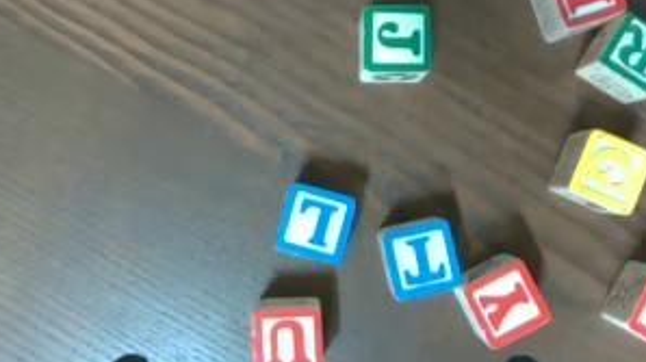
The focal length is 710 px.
the point at x=469, y=183 camera distance (cm): 34.1
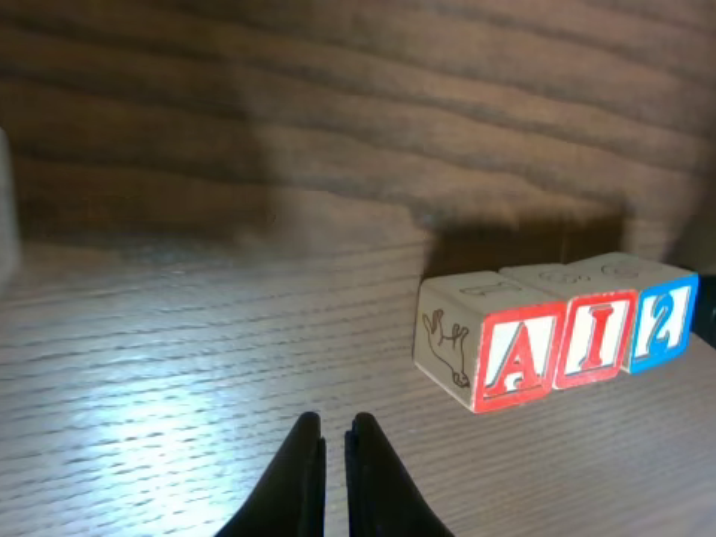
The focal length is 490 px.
the point at x=75, y=443 camera distance (cm): 11.7
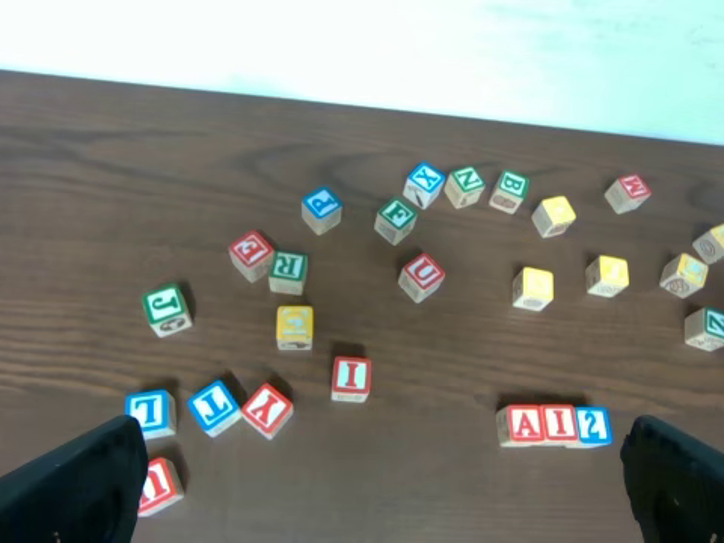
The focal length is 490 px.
the point at x=417, y=291 camera distance (cm): 46.4
